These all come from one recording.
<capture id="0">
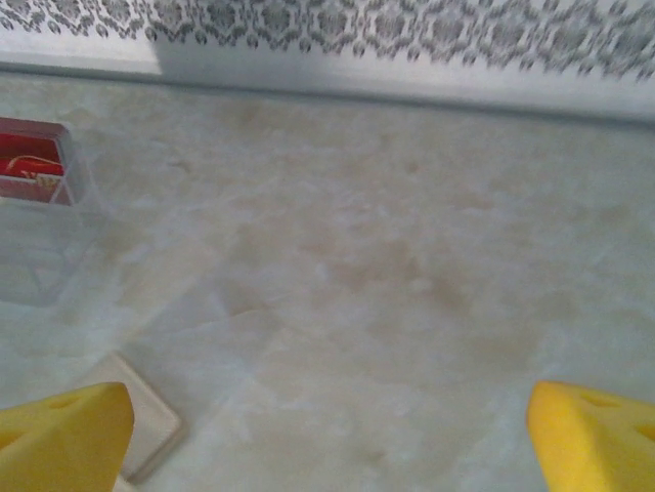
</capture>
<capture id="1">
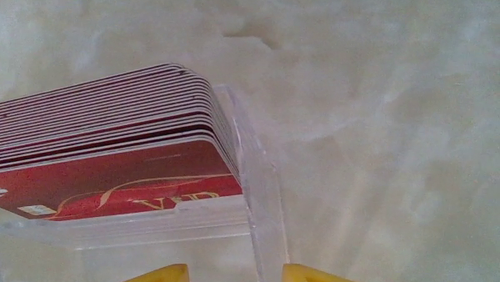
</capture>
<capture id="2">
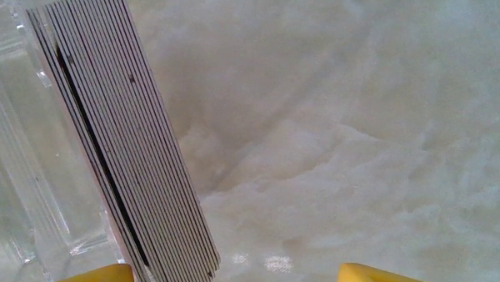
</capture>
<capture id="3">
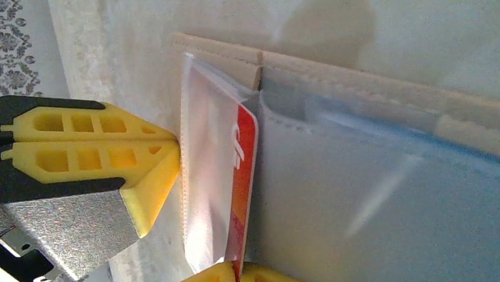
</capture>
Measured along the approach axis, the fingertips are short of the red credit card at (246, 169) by 10mm.
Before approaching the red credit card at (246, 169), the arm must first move 3mm right and 30mm up.
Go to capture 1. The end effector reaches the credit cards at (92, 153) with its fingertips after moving 38mm left, 35mm up and 10mm forward.
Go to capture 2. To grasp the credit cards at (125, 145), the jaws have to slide left.
